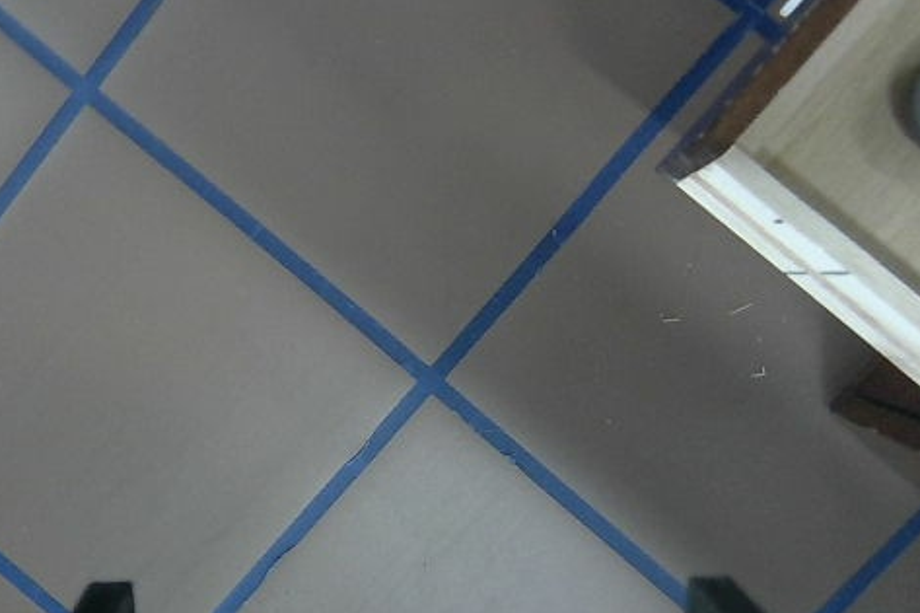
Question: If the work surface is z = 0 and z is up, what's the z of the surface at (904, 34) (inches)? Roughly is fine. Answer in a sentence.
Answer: The surface at (904, 34) is 5 in above the work surface.

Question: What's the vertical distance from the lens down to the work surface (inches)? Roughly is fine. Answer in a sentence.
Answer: The camera is 18 in above the work surface.

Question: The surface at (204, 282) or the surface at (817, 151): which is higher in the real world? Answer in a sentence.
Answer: The one that's higher is the surface at (817, 151).

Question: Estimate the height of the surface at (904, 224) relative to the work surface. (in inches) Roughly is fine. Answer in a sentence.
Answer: Measured up from the work surface, the surface at (904, 224) is at 5 in.

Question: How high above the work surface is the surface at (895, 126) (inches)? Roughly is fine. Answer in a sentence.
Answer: The surface at (895, 126) is 5 in above the work surface.

